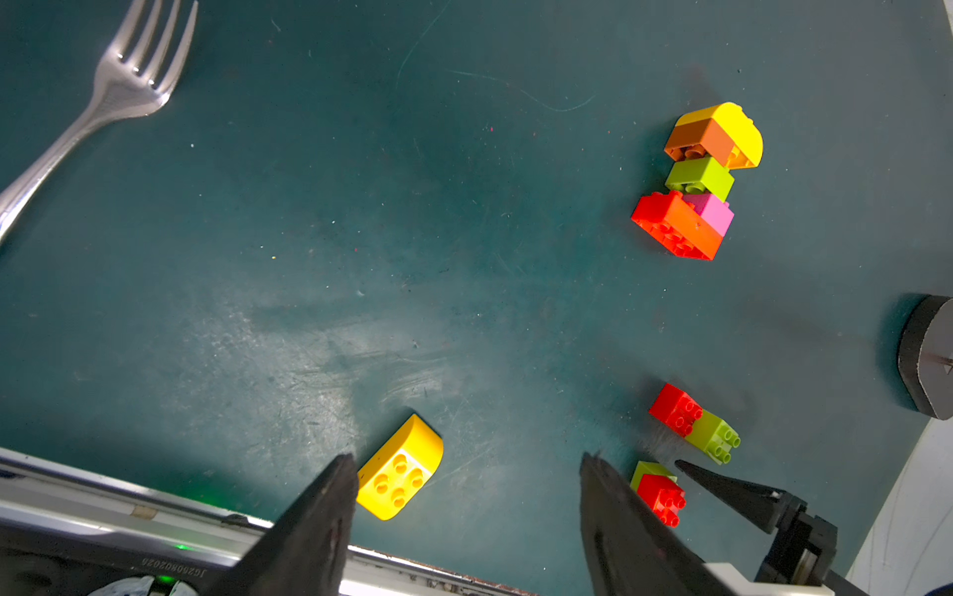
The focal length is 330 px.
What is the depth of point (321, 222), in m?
0.19
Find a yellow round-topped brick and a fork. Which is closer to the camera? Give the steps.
Yellow round-topped brick: pixel (398, 470), depth ~ 21.3 cm
Fork: pixel (130, 94), depth ~ 15.7 cm
Compare the depths: 15.7 < 21.3
Answer: fork
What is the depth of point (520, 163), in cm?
22.8
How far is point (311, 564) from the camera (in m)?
0.07
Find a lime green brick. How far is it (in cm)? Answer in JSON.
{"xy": [696, 177], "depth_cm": 24.0}
